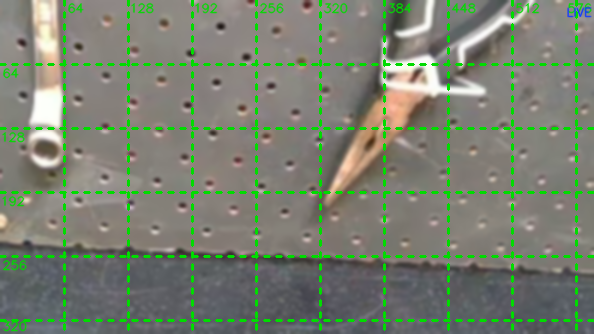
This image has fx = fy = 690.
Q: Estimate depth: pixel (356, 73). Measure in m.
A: Around 0.33m.
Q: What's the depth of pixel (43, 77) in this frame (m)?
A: Around 0.31m.
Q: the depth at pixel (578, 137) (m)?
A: Around 0.36m.
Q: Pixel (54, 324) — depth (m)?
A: Around 0.30m.
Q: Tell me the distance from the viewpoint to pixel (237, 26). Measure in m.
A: Around 0.32m.
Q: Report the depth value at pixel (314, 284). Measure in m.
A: Around 0.35m.
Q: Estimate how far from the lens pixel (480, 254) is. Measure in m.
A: Around 0.38m.
